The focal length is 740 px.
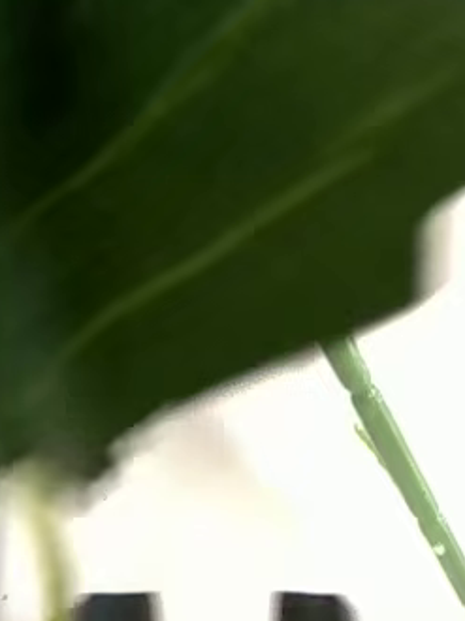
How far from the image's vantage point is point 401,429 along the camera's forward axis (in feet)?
0.528

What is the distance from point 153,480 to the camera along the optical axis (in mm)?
131

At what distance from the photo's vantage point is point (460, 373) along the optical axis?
0.169 meters

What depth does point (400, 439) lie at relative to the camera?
16.1cm

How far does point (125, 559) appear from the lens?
0.423 ft

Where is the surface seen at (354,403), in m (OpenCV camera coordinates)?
(0.025, 0.019, 0.153)

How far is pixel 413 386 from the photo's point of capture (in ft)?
0.531

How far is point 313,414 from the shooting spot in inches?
5.82

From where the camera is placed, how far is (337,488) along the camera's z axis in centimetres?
15.3

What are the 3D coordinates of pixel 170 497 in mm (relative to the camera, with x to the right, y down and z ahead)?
(-11, 33, 133)

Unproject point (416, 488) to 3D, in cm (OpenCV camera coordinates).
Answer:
(4.0, 3.8, 16.4)

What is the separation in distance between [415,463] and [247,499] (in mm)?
43

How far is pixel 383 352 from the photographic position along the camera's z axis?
6.16 inches

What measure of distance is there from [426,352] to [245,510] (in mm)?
53
